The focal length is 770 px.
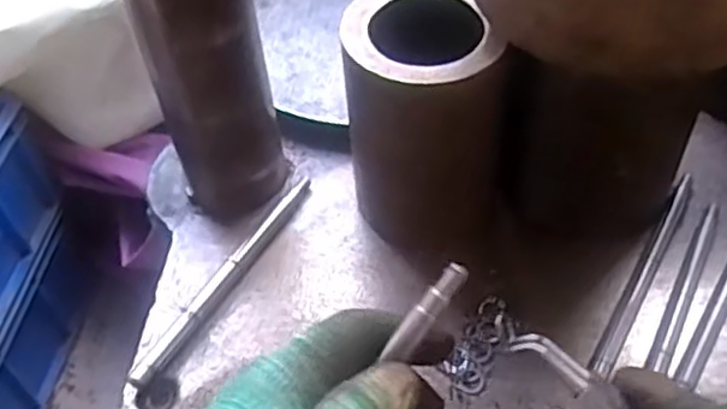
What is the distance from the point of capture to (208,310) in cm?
44.6

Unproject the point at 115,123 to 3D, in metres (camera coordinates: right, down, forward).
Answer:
(-0.279, -0.092, 0.889)

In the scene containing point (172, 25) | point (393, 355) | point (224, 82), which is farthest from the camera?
point (224, 82)

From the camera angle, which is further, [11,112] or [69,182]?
[69,182]

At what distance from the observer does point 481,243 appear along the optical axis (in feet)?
1.520

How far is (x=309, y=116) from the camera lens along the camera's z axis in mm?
526

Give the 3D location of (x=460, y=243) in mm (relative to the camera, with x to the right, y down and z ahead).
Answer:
(58, 23, 457)

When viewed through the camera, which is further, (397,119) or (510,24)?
(397,119)

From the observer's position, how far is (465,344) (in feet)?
1.397

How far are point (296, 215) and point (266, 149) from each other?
0.046m

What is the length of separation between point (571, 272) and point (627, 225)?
0.044m

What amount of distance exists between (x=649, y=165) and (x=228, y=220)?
259 mm

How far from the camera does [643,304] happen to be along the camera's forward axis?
43.4cm

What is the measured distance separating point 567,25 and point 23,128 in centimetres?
66.4

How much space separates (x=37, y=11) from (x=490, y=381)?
59.0cm

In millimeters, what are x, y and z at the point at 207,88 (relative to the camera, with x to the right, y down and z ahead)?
(-85, -64, 429)

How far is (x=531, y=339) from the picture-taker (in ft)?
0.989

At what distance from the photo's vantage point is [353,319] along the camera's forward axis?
1.024 feet

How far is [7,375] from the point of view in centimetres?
82.7

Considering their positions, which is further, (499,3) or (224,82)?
(224,82)

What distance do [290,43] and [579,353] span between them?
306mm

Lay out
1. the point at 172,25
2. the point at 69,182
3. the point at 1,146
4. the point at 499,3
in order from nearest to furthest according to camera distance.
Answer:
the point at 499,3
the point at 172,25
the point at 1,146
the point at 69,182

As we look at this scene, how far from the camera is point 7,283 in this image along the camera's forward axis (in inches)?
32.45
